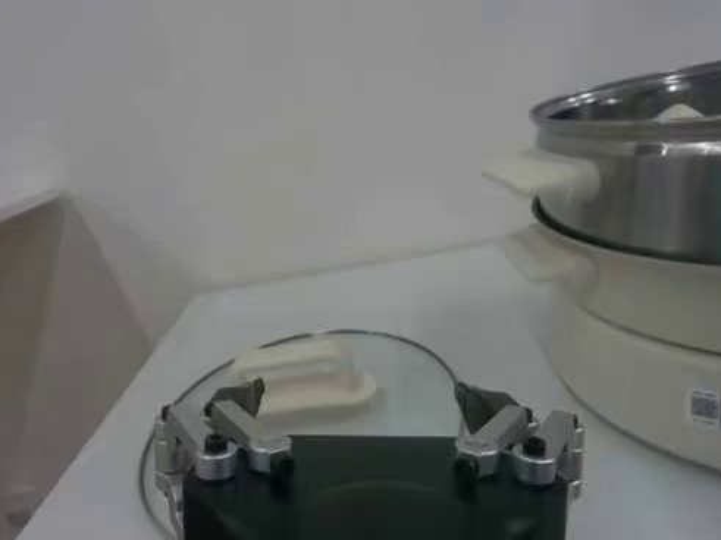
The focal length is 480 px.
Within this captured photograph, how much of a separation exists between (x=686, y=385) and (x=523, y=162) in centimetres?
16.7

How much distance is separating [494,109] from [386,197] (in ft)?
0.60

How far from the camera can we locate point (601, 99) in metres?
0.42

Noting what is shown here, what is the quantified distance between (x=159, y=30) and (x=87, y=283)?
1.317ft

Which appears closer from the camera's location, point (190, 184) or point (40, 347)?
point (190, 184)

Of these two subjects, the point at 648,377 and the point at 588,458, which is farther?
the point at 588,458

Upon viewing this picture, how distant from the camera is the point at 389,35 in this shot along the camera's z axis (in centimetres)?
61.1

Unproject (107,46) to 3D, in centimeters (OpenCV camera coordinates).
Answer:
(-33.5, -29.6, 62.3)

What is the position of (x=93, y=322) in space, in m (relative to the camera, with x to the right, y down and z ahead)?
(-0.443, 0.086, 0.779)

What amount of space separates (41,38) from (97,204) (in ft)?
0.75

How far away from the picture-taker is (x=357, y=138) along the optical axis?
0.66 m

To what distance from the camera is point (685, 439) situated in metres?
0.30

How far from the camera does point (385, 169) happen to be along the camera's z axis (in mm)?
674

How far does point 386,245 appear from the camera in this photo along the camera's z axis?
28.15 inches

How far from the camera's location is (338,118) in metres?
0.65

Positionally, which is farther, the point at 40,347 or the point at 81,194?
the point at 40,347

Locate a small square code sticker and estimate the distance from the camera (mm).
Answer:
(705, 405), 285 mm

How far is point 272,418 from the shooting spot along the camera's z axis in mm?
416
